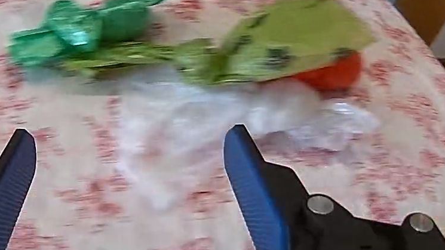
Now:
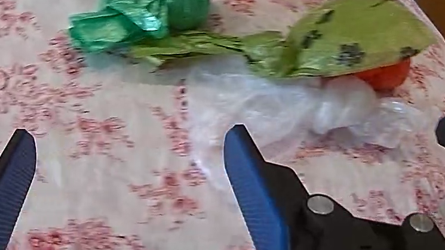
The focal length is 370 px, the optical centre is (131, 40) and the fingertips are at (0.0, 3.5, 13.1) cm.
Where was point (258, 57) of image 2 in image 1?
[187, 65]
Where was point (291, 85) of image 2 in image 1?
[224, 91]
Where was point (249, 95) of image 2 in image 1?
[180, 102]
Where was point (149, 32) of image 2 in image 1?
[78, 46]
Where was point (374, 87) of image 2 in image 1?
[318, 88]
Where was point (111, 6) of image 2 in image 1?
[47, 23]
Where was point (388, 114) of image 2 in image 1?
[333, 116]
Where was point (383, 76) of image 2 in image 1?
[328, 77]
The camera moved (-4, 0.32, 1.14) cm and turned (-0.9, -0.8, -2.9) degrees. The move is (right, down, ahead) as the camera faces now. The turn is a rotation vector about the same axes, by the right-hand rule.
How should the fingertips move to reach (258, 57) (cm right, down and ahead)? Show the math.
Match in image 1: (187, 65)
Lens distortion: too large to triangulate
Depth by eye ≈ 20.8 cm
Right of the camera ≈ 7.4 cm
Down from the camera ≈ 1.0 cm
Offset = (right, down, depth) − fingertips = (7.4, 1.0, 20.8) − (0.0, 3.5, 13.1) = (7.4, -2.5, 7.7) cm
Between the fingers? no
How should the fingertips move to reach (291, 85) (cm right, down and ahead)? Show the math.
Match in image 1: (224, 91)
Lens distortion: too large to triangulate
Depth by eye ≈ 20.9 cm
Right of the camera ≈ 9.8 cm
Down from the camera ≈ 2.7 cm
Offset = (right, down, depth) − fingertips = (9.8, 2.7, 20.9) − (0.0, 3.5, 13.1) = (9.8, -0.8, 7.8) cm
Between the fingers? no
